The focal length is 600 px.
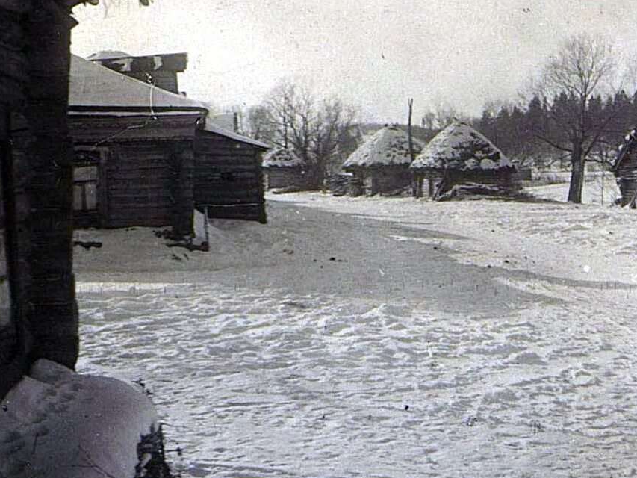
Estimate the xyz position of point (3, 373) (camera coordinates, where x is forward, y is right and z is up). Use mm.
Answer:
(3354, -1694, -727)

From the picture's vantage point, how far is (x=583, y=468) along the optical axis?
3639 mm

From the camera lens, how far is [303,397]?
4885 mm

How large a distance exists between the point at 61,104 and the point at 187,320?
3.67 meters

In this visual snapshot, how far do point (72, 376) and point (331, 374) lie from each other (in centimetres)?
232

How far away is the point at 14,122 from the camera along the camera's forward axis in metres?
3.63

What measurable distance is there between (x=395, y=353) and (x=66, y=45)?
397cm

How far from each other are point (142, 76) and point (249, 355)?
1594 centimetres

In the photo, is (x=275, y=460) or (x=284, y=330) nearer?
(x=275, y=460)

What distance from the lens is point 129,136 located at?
39.5 ft

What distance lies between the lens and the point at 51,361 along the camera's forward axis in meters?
4.00

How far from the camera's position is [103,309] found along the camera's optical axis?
7675 mm

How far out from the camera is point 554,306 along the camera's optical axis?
26.6 ft

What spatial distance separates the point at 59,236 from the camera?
414cm

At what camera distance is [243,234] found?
15.2m

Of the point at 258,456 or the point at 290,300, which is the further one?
the point at 290,300

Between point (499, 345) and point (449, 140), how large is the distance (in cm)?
3037

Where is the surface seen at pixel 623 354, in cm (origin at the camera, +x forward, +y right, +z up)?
(587, 311, -118)

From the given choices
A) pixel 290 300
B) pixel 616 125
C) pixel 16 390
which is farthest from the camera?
pixel 616 125

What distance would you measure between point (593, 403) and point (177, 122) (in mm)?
9318

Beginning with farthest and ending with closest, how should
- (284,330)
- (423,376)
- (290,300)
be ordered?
1. (290,300)
2. (284,330)
3. (423,376)

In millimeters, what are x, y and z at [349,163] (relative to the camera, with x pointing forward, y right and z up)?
(41899, 2182, 5259)
